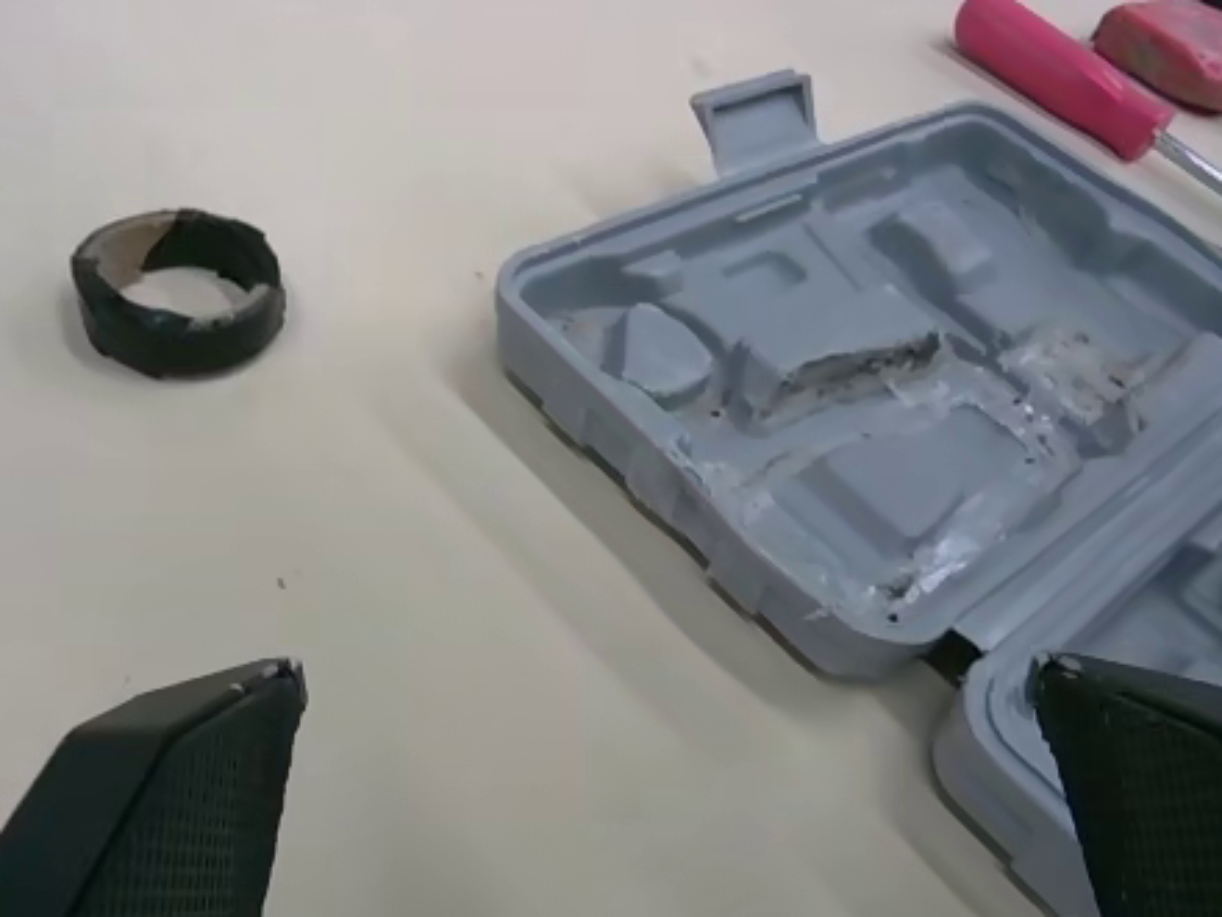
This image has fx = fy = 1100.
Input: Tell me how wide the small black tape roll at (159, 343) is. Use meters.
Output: It's about 0.041 meters across.
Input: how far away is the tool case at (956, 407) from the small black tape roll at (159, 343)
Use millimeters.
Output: Roughly 176 millimeters in a straight line.
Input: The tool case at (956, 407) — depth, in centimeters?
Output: It's about 25.6 centimeters away.
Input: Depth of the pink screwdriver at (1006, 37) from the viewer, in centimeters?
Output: Approximately 39.2 centimeters.
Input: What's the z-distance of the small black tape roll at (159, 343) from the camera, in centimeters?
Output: Approximately 21.4 centimeters.
